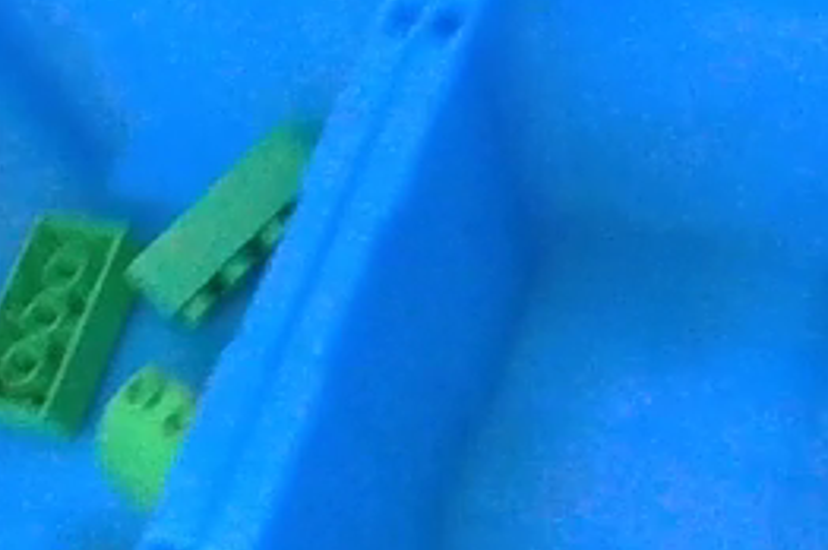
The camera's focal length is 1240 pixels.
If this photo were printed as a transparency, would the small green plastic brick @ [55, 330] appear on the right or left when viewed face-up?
Left

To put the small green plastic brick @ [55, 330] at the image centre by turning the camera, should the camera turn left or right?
Left

